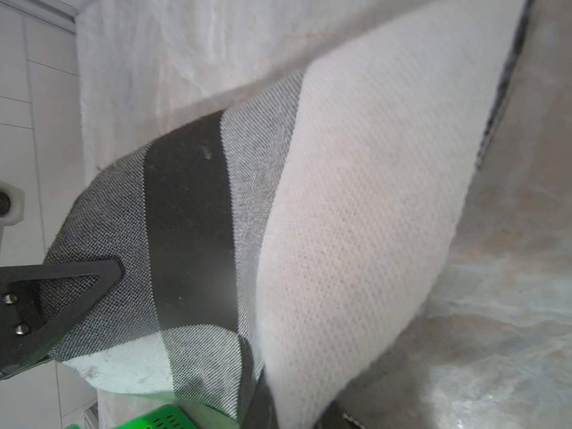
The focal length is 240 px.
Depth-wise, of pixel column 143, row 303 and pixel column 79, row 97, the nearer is pixel column 143, row 303.
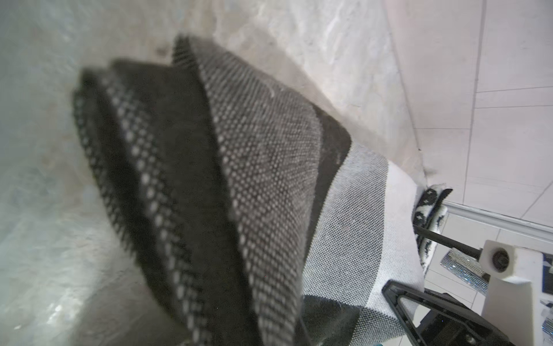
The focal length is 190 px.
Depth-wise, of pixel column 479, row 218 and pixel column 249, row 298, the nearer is pixel column 249, row 298.
